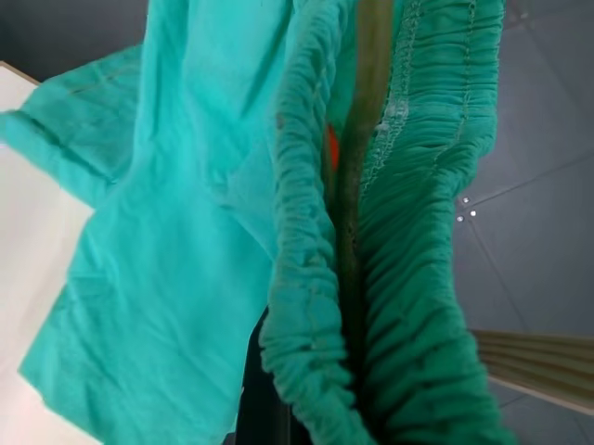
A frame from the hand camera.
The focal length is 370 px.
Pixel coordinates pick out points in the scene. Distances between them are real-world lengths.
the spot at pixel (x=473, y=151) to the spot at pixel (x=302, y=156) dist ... 6.3 cm
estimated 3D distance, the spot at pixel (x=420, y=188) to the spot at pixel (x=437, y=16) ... 6.8 cm
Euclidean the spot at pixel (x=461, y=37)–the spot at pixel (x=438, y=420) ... 11.2 cm
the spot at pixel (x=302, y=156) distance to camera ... 6.7 cm
